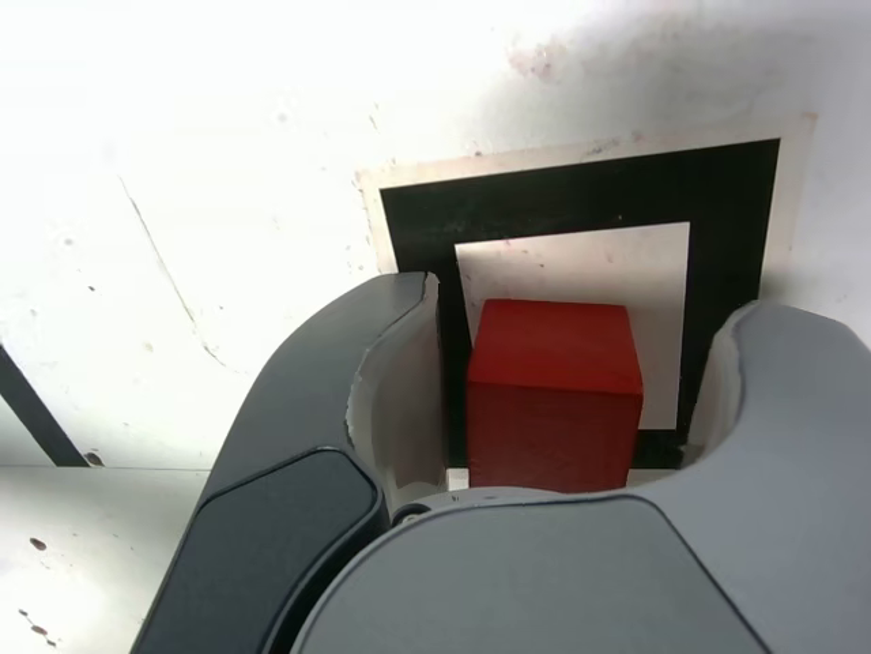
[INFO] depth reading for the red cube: 0.121 metres.
